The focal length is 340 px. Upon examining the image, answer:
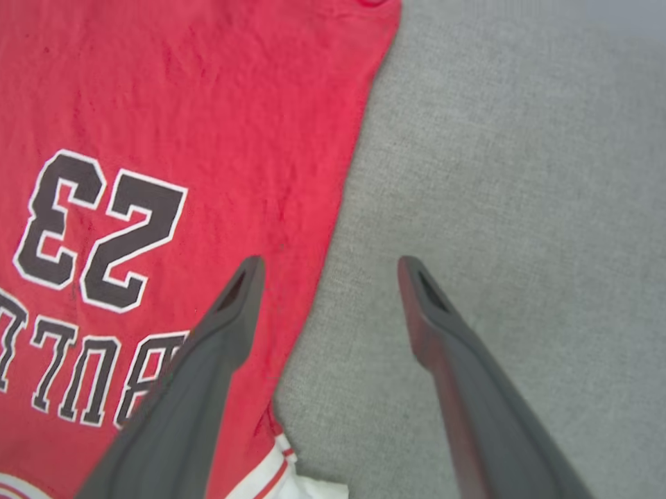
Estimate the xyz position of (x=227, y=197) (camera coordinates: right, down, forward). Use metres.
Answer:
(-0.064, -0.032, 0.202)

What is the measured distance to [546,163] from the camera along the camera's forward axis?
21.1cm

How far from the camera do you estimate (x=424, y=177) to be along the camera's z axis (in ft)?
0.679

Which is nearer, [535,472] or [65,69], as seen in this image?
[535,472]

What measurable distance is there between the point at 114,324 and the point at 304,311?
11.7 centimetres

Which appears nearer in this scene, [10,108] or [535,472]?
[535,472]

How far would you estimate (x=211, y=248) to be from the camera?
0.202 meters

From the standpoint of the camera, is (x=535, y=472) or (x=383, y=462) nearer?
(x=535, y=472)

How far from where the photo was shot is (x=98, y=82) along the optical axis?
202 mm

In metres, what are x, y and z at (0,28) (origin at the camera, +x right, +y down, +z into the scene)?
(-0.219, -0.146, 0.203)

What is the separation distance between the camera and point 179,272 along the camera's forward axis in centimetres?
20.2

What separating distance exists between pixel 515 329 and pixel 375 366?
0.291 feet

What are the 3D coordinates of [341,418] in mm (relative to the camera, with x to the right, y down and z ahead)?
(5, 103, 206)

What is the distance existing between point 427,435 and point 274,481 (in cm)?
9.6

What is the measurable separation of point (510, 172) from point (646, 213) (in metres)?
0.097

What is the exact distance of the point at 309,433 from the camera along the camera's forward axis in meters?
0.205

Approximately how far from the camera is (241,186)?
203 mm

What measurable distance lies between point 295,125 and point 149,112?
0.090 meters

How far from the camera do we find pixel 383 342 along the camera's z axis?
20.5cm

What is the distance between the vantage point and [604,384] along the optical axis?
21.1cm

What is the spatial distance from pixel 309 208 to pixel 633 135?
0.219m
